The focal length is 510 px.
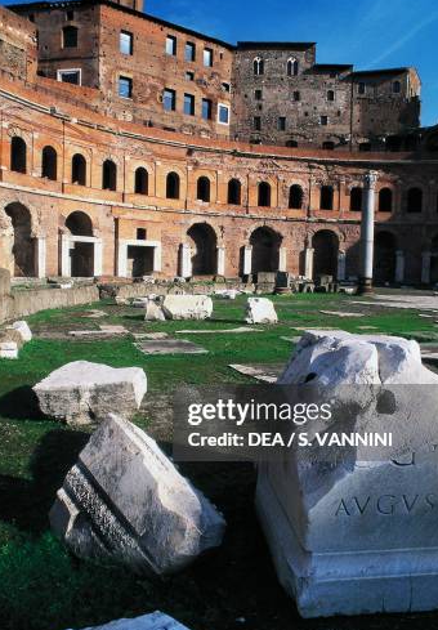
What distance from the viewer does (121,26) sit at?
33794 mm

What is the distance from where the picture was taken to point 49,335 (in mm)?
8760

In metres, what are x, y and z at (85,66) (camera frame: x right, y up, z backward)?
(-9.00, 16.80, -33.57)

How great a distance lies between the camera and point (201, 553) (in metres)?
2.24

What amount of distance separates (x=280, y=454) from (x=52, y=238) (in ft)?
79.5

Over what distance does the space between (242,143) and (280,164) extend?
299cm

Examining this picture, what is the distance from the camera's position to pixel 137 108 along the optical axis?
35192 mm

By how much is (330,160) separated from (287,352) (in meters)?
30.4

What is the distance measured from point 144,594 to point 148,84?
3802 cm

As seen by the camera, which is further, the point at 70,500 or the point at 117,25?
the point at 117,25

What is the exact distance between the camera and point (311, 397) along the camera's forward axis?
2.27m

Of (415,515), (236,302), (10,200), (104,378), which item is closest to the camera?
(415,515)

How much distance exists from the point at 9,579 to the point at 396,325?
34.7ft

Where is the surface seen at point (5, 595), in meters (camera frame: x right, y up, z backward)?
(-0.85, -1.11, -2.07)

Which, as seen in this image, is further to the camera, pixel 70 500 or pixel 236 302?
pixel 236 302

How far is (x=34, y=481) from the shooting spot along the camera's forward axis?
123 inches

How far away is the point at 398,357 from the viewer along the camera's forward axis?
7.39ft

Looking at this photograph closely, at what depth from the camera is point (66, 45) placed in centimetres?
3394

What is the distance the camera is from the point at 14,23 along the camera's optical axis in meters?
29.4

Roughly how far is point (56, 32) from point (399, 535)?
39253 millimetres

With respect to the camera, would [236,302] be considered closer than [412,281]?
Yes

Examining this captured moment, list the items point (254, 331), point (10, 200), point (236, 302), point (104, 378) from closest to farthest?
point (104, 378) < point (254, 331) < point (236, 302) < point (10, 200)

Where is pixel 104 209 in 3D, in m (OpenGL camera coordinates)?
(-6.32, 5.87, -27.93)
